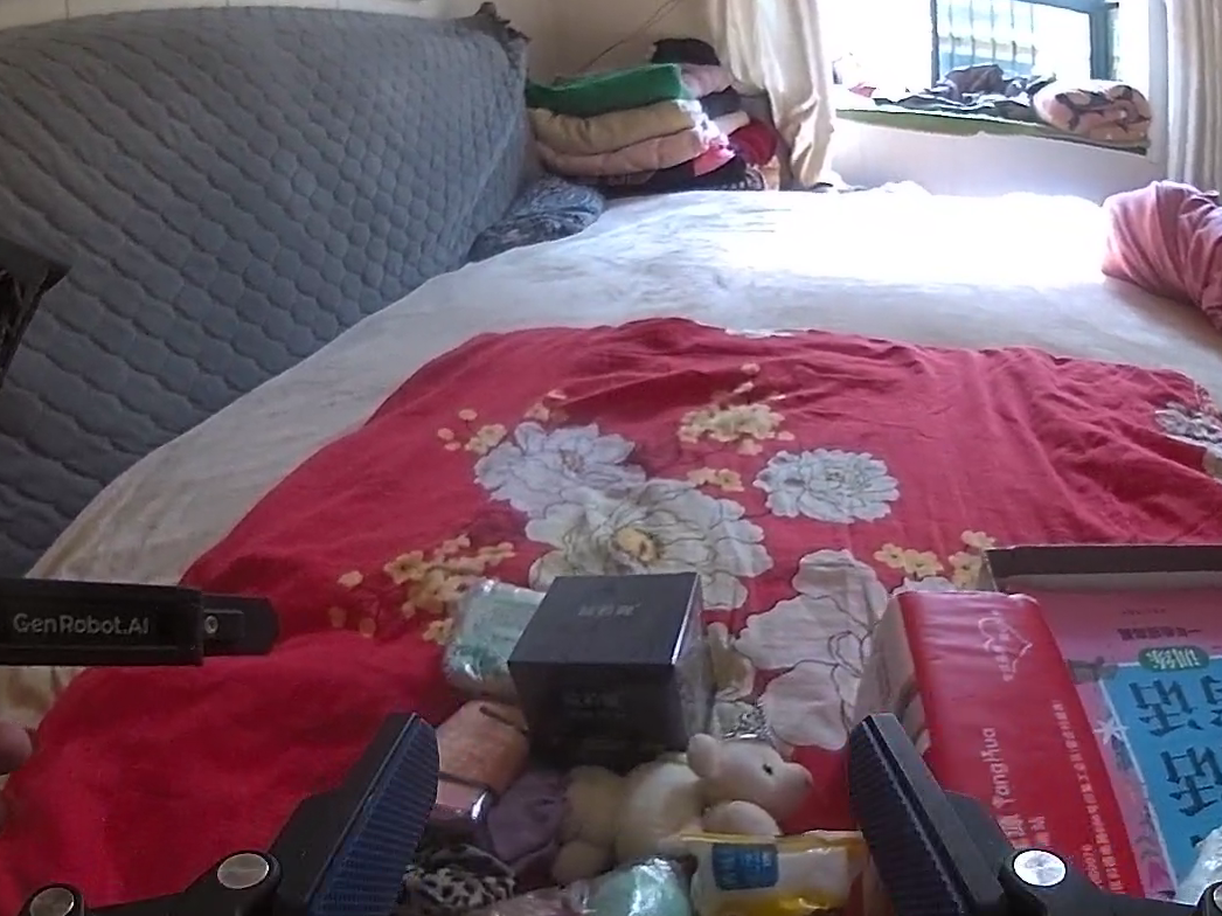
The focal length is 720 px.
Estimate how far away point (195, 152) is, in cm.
69.4
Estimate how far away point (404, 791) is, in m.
0.10
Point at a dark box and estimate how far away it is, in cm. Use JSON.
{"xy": [613, 680], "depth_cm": 29.3}
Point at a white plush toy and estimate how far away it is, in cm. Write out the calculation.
Location: (717, 785)
Opposite edges: (562, 825), (805, 769)
Span in pixels = sqrt((805 - 562)**2 + (825 - 769)**2) = 249 px
Physical span ~ 9.9 cm
Depth = focal length * physical span / span in pixels = 720 * 9.9 / 249 = 28.6 cm
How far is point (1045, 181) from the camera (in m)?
2.39
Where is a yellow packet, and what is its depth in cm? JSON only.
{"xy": [769, 901], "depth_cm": 19.9}
